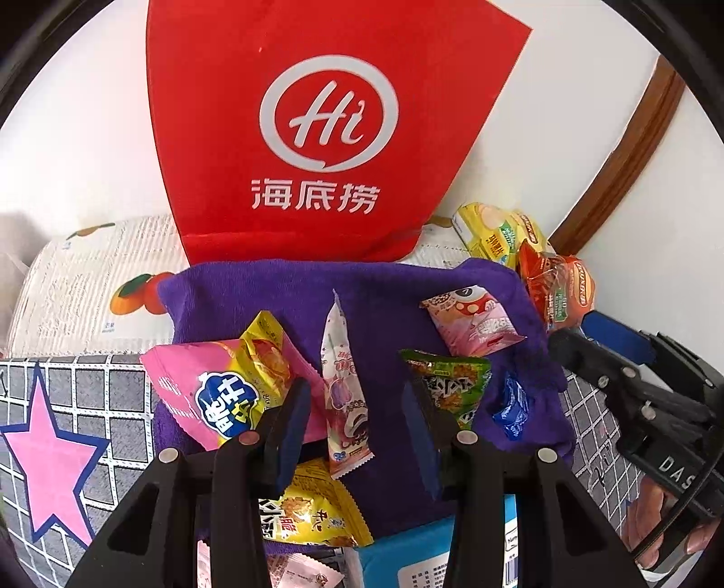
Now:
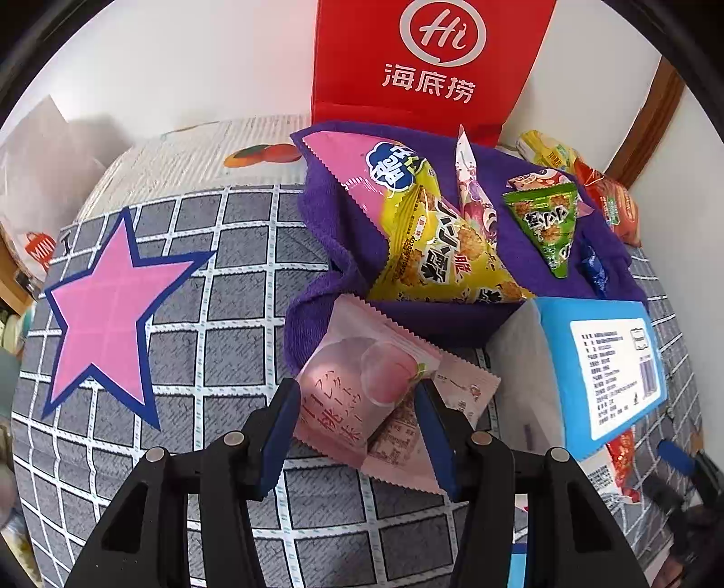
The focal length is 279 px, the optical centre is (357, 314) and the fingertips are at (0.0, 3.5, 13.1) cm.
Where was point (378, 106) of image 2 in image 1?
[253, 230]
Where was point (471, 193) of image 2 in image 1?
[333, 398]
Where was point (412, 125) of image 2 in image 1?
[297, 252]
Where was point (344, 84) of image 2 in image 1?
[206, 214]
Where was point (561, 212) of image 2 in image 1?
[466, 383]
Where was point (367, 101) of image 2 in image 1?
[238, 226]
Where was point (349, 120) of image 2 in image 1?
[219, 260]
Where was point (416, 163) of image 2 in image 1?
[245, 408]
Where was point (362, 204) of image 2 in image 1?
[201, 443]
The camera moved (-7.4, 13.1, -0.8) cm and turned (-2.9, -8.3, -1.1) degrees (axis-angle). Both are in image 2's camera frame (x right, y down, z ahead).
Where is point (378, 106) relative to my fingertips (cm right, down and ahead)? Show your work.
Match in image 1: (253, 230)
Lens distortion: too large to triangulate
Depth by eye: about 22.3 cm
Right of the camera: about 2.1 cm
Down from the camera: about -21.0 cm
From the fingertips = (right, down, depth) - fingertips = (2.1, -21.0, 22.3) - (0.0, 3.5, 13.1) = (2.1, -24.5, 9.2) cm
Between the fingers? no
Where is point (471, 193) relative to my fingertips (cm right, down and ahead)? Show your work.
Match in image 1: (333, 398)
Lens distortion: too large to triangulate
Depth by eye: about 17.8 cm
Right of the camera: about 8.4 cm
Down from the camera: about -8.9 cm
From the fingertips = (right, down, depth) - fingertips = (8.4, -8.9, 17.8) - (0.0, 3.5, 13.1) = (8.4, -12.4, 4.7) cm
Between the fingers? no
